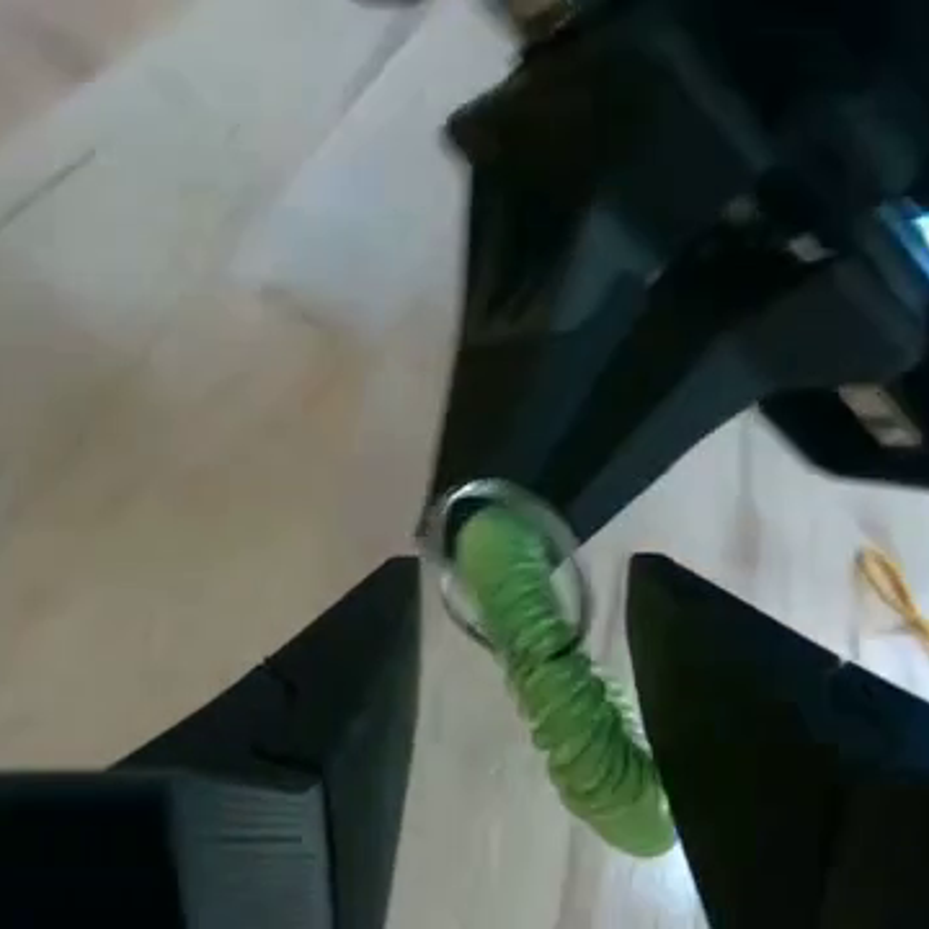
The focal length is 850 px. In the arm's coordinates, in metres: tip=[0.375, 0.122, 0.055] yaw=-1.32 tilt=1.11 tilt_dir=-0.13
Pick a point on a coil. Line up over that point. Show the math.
Coil: at (563, 685)
Spot straight below the gripper: (290, 741)
Offset right in the image ≈ -0.001 m
Offset up in the image ≈ -0.013 m, after correcting for the viewing angle (in raw pixels, the point is above the landing spot)
Image right, in the arm's axes = (cos(yaw), sin(yaw)) = (cos(-1.32), sin(-1.32)) = (0.248, -0.969)
Image up, in the arm's axes = (-sin(yaw), cos(yaw)) = (0.969, 0.248)
Move = offset right * image right + offset up * image up = -0.001 * (0.248, -0.969) + (-0.013) * (0.969, 0.248) = (-0.013, -0.002) m
New position = tip + move = (0.375, 0.122) + (-0.013, -0.002) = (0.362, 0.120) m
Length of the move = sqrt((-0.013)^2 + (-0.002)^2) = 0.013 m
Already lined up (within 0.02 m)? 0.013 < 0.02, so yes
